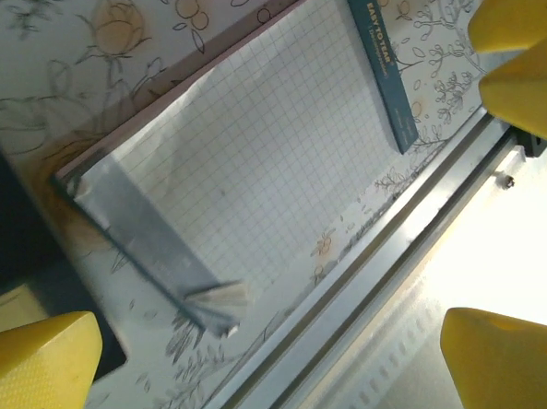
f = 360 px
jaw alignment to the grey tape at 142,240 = 4.4 centimetres left / 0.3 centimetres up
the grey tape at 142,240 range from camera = 12.4 centimetres
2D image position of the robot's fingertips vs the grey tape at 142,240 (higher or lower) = lower
